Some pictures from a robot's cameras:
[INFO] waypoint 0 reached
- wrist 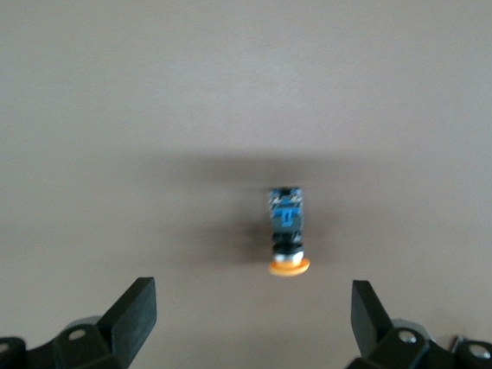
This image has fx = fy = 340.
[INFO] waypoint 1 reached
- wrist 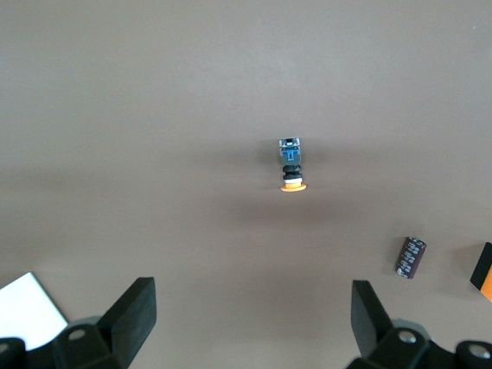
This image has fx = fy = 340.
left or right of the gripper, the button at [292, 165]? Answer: right
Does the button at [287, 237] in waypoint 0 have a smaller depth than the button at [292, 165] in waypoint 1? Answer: yep
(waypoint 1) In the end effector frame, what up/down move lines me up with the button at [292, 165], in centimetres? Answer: up: 2.1
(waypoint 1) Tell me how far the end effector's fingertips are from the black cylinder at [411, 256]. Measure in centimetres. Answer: 43.9
